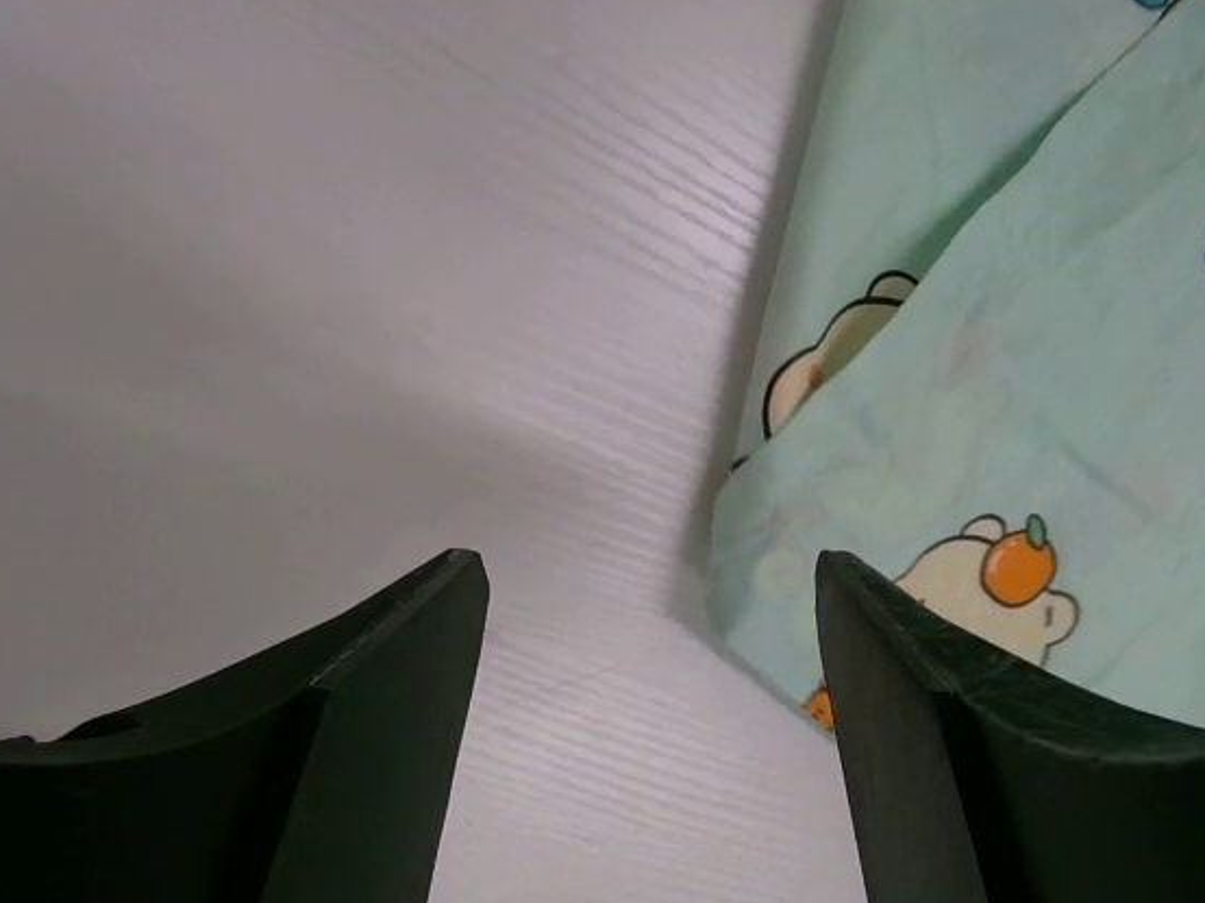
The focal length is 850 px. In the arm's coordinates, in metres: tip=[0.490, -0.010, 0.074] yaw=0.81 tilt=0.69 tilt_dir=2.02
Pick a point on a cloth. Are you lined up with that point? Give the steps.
Cloth: at (1090, 440)
Going straight down, the gripper lands at: (588, 485)
Offset right in the picture ≈ 0.141 m
Offset up in the picture ≈ 0.001 m
Picture right, in the arm's axes = (cos(yaw), sin(yaw)) = (cos(0.81), sin(0.81)) = (0.689, 0.724)
Picture up, in the arm's axes = (-sin(yaw), cos(yaw)) = (-0.724, 0.689)
Move = offset right × picture right + offset up × picture up = 0.141 × (0.689, 0.724) + 0.001 × (-0.724, 0.689) = (0.096, 0.103) m
Target = tip + move = (0.490, -0.010) + (0.096, 0.103) = (0.586, 0.093) m
Distance to move = √(0.096² + 0.103²) = 0.141 m
Lined up (within 0.02 m)? 0.141 ≥ 0.02, so no
